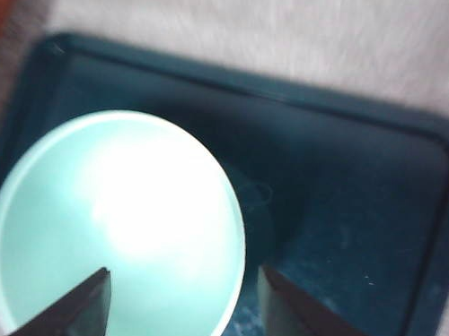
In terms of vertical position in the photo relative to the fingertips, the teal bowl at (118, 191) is further up.
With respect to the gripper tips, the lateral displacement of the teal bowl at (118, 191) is 4 centimeters left.
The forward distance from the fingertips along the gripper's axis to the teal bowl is 11 centimeters.
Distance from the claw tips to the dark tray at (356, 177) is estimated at 12 centimeters.
